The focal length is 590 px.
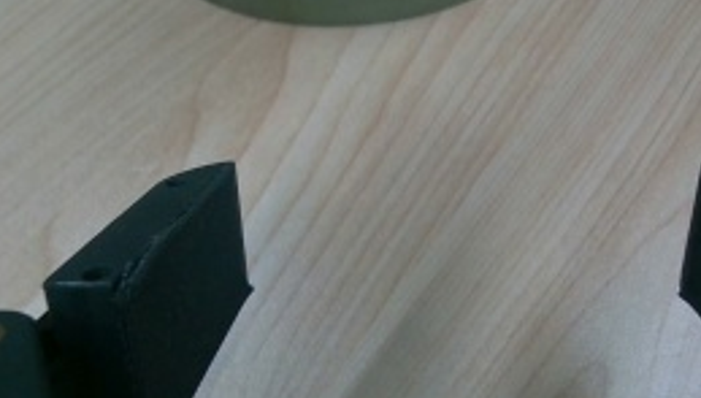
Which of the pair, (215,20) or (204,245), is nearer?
(204,245)

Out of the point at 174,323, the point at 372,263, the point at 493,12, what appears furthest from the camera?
the point at 493,12

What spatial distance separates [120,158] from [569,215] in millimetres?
123

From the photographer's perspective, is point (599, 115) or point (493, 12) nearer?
point (599, 115)

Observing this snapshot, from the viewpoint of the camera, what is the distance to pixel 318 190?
0.517ft

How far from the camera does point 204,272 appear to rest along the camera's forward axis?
0.090 meters

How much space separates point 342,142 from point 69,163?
7.6 cm

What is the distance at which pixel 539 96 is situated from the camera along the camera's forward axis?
16.3 cm

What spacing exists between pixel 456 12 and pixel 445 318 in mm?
98

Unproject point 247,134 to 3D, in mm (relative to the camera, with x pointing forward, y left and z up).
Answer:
(170, 28, 18)

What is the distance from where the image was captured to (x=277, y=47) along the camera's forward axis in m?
0.184

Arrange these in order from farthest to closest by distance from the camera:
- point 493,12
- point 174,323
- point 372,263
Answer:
point 493,12 > point 372,263 > point 174,323

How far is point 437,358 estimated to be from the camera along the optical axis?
0.133 m

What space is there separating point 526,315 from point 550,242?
2.0 cm

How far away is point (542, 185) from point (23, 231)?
136 mm

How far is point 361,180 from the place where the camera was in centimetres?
15.7

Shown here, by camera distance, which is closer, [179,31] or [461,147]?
[461,147]

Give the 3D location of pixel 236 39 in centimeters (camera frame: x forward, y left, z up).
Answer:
(18.7, 3.5, 5.0)

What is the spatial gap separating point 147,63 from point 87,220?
53 millimetres

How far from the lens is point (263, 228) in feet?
0.508

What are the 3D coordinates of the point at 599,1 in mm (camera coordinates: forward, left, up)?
(177, -79, 63)

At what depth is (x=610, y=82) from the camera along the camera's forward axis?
16.2 centimetres

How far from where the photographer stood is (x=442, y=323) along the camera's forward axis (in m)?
0.137
